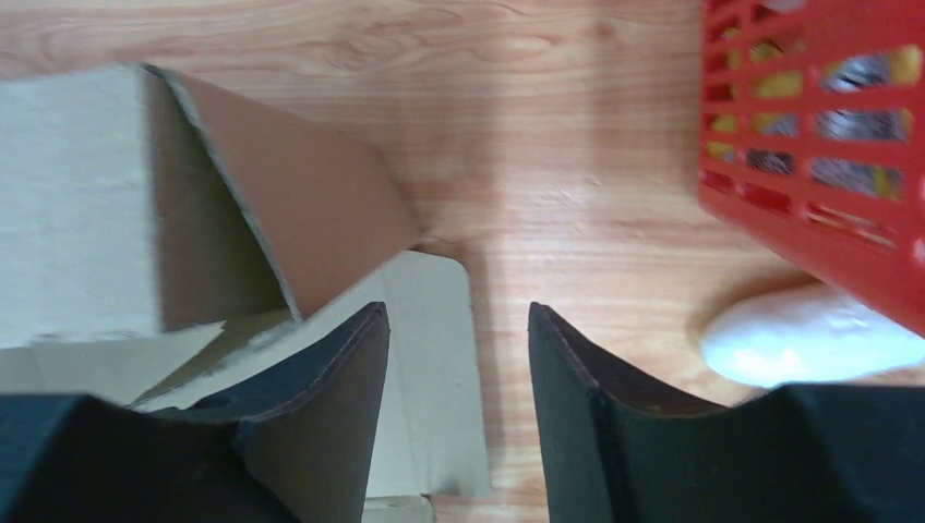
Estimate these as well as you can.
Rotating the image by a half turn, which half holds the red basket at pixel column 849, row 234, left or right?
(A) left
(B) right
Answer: (A) left
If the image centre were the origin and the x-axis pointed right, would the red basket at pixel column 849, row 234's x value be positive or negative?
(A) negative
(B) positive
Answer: (B) positive
